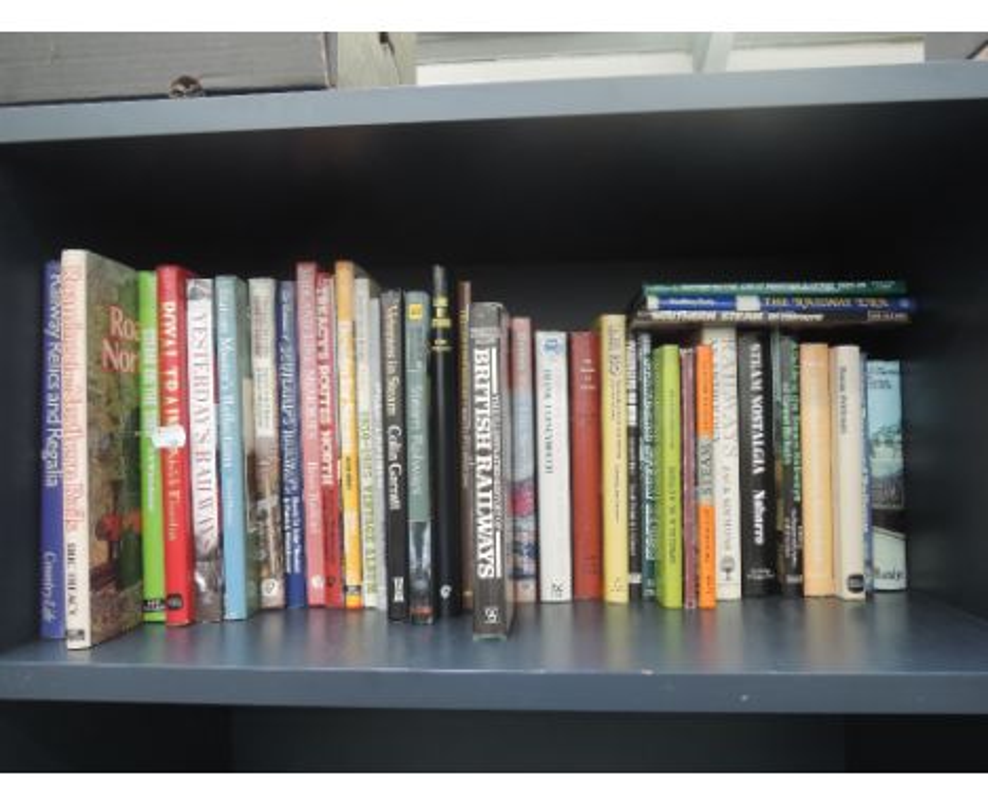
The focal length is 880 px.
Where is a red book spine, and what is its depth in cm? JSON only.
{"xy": [174, 448], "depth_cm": 69.2}
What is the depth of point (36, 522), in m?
0.658
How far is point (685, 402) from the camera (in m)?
0.705
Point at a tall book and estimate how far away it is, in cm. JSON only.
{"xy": [100, 448], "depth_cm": 64.8}
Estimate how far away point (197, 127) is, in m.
0.610
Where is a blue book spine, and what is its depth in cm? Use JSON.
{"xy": [49, 467], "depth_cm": 66.0}
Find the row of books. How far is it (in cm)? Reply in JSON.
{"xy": [414, 453], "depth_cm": 67.9}
